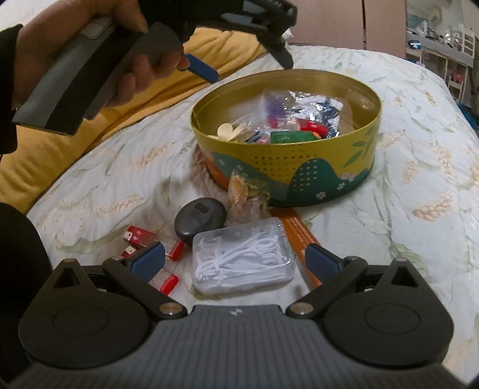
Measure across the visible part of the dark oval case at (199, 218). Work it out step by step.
Real size ≈ 5.8 cm
Edge pixels: (176, 233), (222, 204)
Apparent size = √((222 - 176)² + (233 - 204)²) = 54 px
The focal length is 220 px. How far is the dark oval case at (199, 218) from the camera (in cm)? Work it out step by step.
Distance from the camera = focal length × real size / apparent size = 220 × 5.8 / 54 = 23.6 cm
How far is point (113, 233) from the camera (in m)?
0.231
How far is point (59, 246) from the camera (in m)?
0.219
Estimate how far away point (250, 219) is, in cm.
20.3
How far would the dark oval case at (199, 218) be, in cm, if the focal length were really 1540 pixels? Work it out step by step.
Distance from the camera = focal length × real size / apparent size = 1540 × 5.8 / 54 = 165.4 cm
